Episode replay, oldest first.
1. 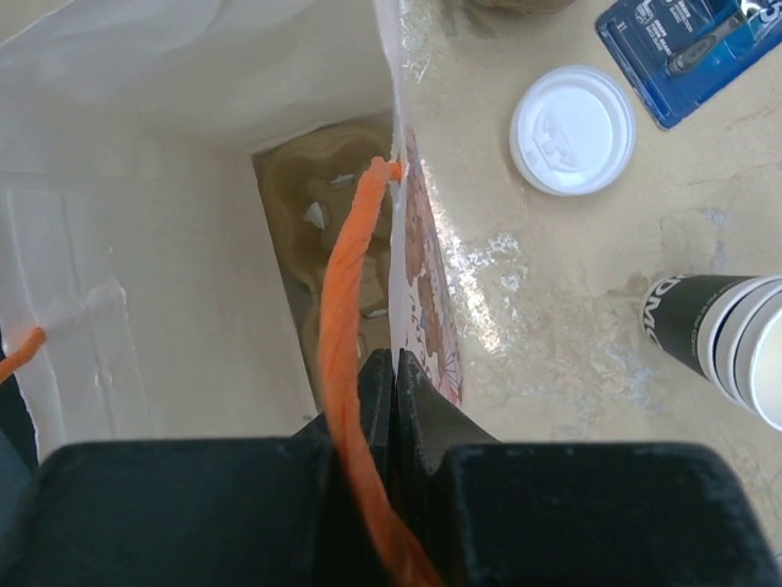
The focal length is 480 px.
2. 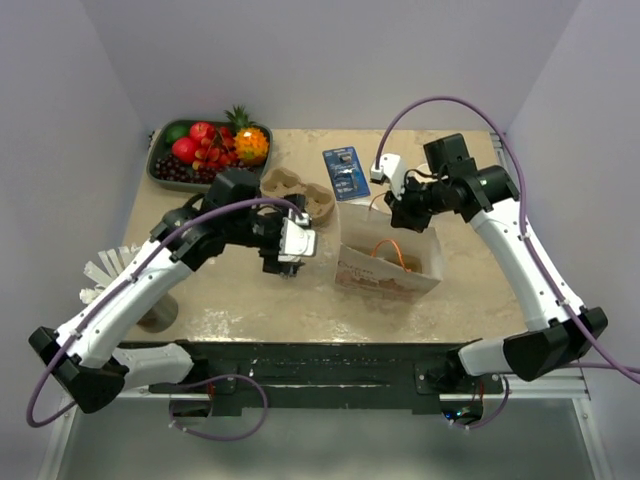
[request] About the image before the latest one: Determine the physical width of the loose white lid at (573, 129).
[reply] About 9.6cm across.
